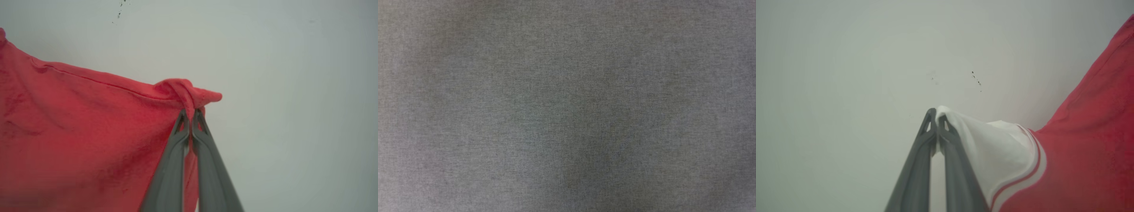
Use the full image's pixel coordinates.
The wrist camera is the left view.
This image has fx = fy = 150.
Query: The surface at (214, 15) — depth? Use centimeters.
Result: Estimated at 34.6 cm.
